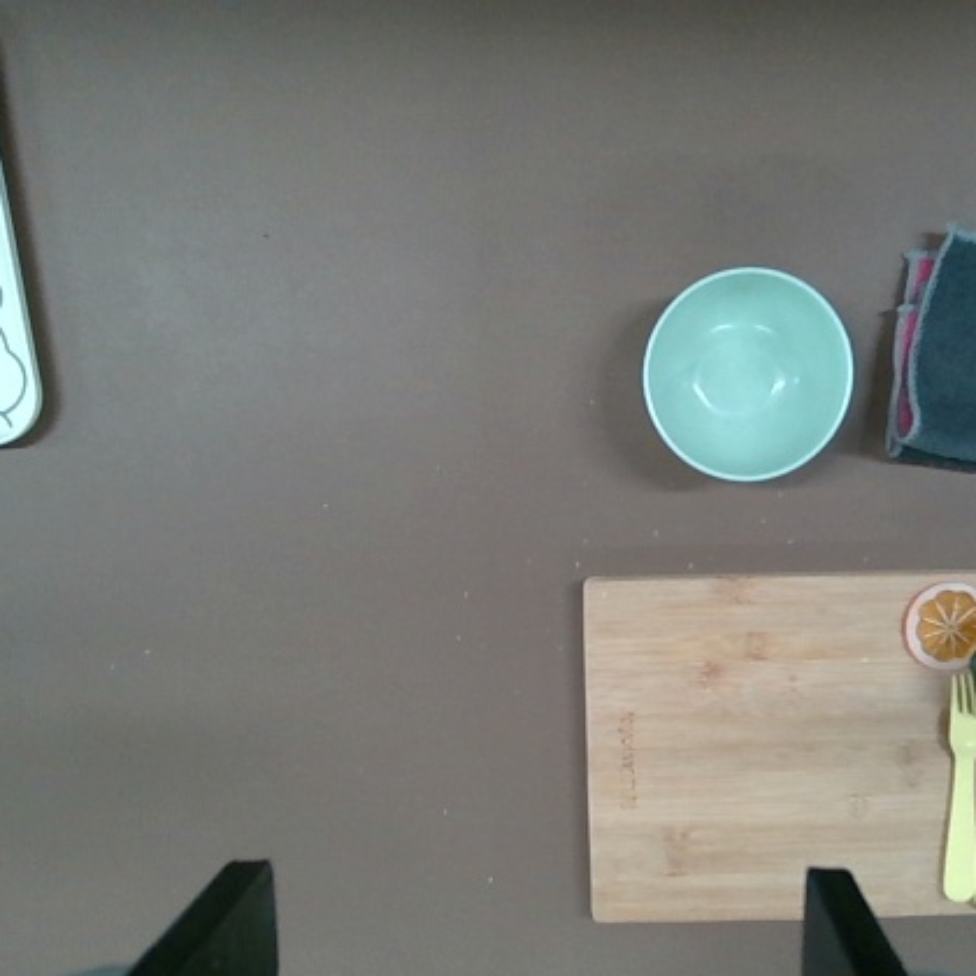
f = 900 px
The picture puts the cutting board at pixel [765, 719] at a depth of 587 mm.
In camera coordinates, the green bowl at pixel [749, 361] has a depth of 549 mm.
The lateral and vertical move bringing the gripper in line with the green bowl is 101 mm right and 136 mm up.
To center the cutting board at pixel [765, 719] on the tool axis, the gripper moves 118 mm right and 92 mm down.
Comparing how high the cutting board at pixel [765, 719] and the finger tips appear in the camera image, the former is higher.
